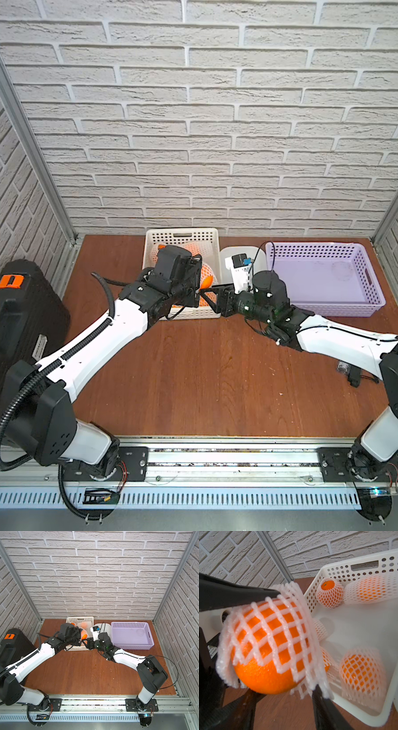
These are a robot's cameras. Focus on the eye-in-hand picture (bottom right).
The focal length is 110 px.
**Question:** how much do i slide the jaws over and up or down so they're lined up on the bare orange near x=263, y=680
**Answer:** 14 mm left / 29 mm up.

